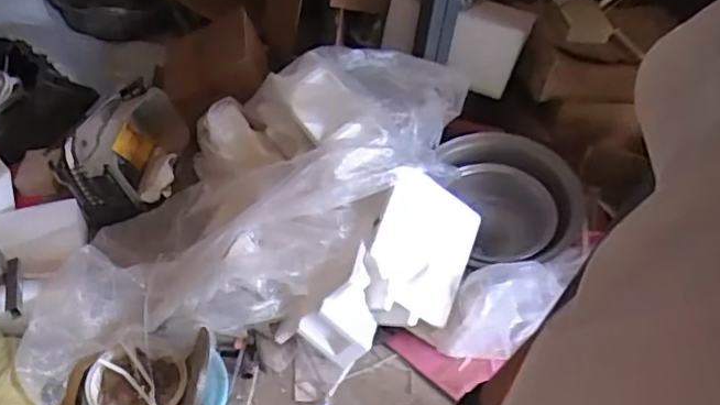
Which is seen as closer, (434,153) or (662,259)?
(662,259)

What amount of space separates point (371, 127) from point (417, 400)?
670 millimetres

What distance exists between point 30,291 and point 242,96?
3.501ft

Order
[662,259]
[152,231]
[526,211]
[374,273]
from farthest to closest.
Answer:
[526,211] → [152,231] → [374,273] → [662,259]

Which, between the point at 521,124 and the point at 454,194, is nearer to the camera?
the point at 454,194

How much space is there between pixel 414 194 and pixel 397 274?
0.648ft

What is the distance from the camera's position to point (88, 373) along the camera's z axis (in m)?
1.298

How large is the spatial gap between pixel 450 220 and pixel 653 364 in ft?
4.671

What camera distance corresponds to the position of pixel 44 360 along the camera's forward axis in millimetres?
1294

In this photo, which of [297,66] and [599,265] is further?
[297,66]

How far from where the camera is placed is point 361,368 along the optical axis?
61.67 inches

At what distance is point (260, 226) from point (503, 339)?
641 mm

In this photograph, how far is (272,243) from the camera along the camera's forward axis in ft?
4.770

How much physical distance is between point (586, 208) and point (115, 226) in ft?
4.198

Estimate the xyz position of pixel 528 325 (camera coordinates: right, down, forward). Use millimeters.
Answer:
(391, 297, 1634)

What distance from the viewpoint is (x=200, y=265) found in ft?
4.783

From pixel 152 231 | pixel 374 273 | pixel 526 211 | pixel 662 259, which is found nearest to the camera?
pixel 662 259

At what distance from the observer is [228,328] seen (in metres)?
1.477

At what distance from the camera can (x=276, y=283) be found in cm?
141.9

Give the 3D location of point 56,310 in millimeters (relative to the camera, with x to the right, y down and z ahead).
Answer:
(-702, 252, 1398)

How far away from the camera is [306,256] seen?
1463mm

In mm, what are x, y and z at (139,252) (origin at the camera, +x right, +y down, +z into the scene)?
(-597, 136, 1677)

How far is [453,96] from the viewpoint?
1.920m
